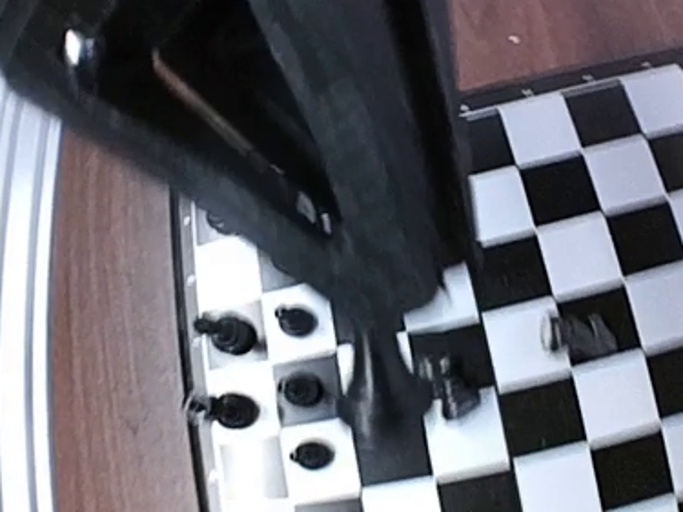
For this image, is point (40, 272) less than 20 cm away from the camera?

no

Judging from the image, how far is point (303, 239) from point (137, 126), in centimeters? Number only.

3

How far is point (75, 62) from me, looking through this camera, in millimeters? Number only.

84

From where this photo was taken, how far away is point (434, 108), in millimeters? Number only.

91

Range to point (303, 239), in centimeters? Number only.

9

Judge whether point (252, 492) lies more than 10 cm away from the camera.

yes

